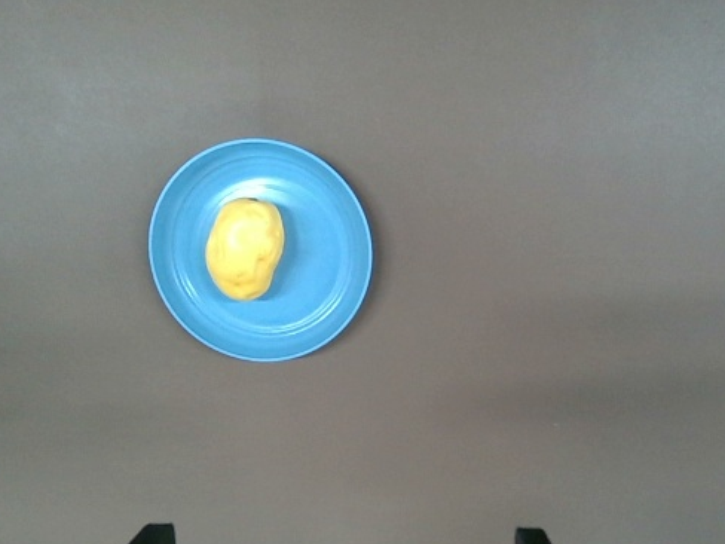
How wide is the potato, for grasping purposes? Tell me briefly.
Approximately 2.3 inches.
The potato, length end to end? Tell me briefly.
Around 3.4 inches, longest side.
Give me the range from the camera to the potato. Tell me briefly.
It's roughly 19.1 inches from the lens.
